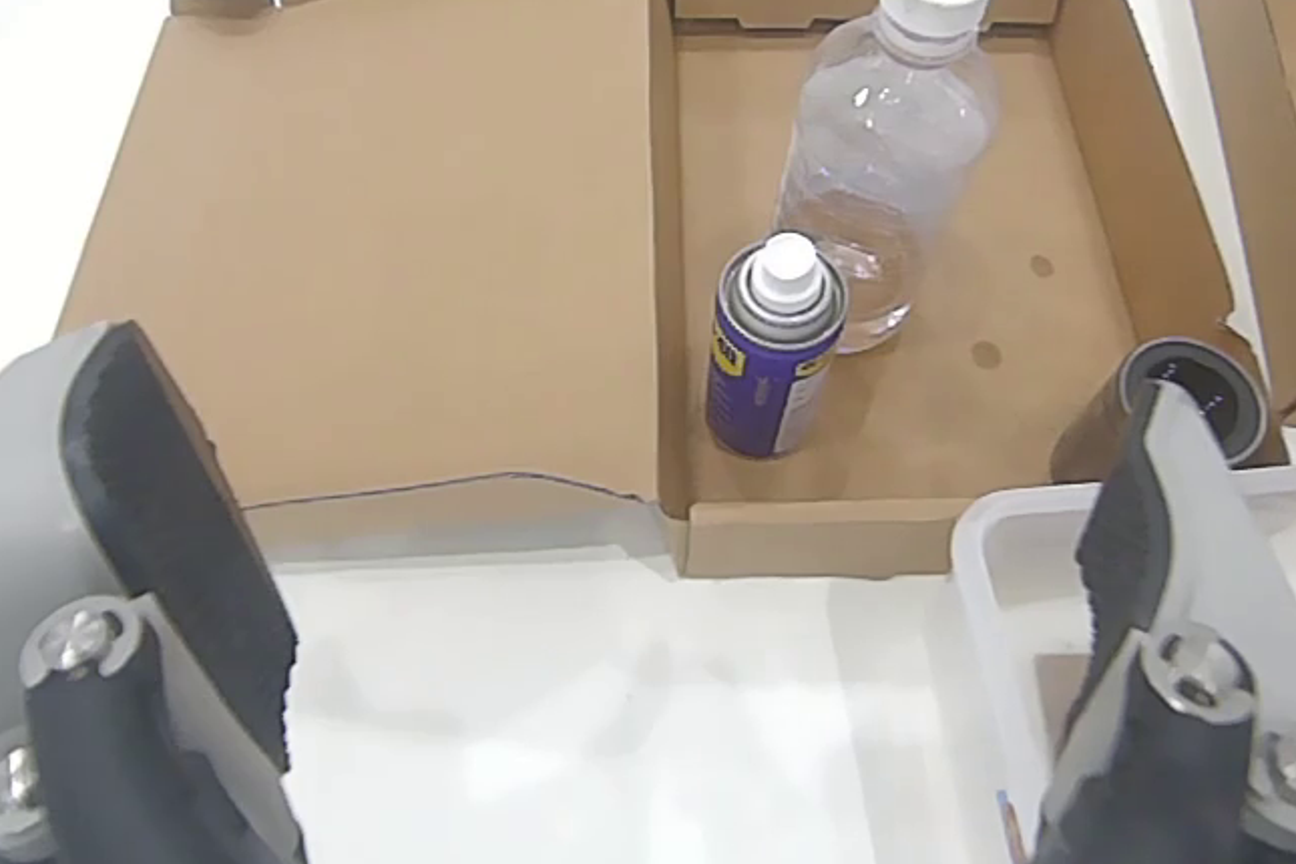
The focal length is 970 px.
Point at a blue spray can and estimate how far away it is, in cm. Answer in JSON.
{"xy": [770, 336], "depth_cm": 31.6}
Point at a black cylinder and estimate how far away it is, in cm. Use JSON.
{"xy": [1222, 386], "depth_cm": 33.6}
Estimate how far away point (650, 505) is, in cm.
31.7
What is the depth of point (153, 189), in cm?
45.8
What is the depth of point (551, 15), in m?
0.450
